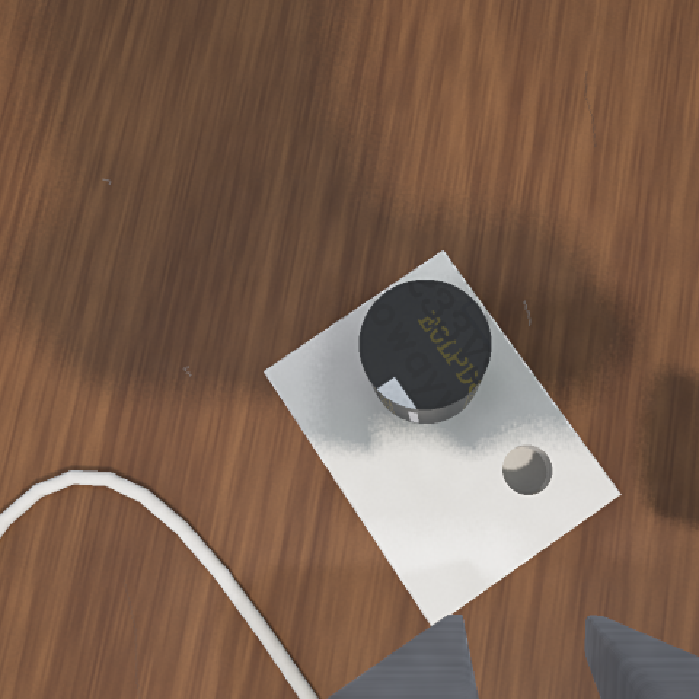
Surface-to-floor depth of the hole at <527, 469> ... 1 cm
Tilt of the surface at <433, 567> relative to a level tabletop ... 0 degrees
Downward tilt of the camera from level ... 79 degrees
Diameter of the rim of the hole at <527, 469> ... 1 cm
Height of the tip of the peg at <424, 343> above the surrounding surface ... 3 cm
